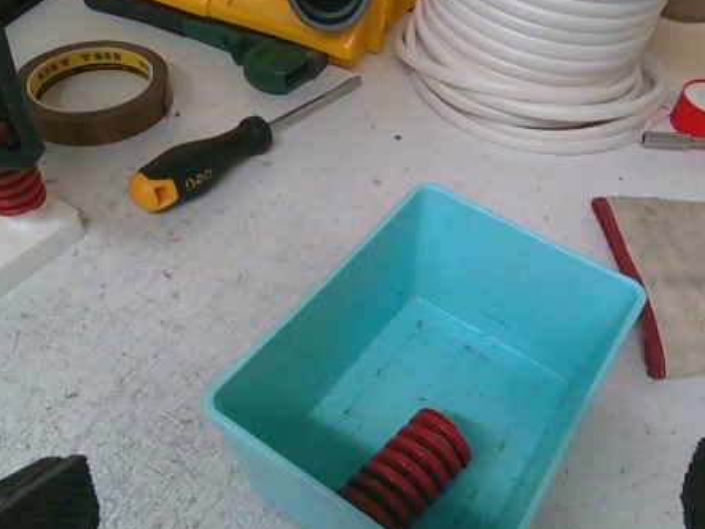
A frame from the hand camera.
- TCP lateral offset to the spring at pixel (428, 453): right by 19 mm
- the teal bin at pixel (460, 316) left/right of gripper: right
- fingertip plane to the teal bin at pixel (460, 316): 200 mm
- the spring at pixel (428, 453) approach-axis distance ahead of gripper: 109 mm
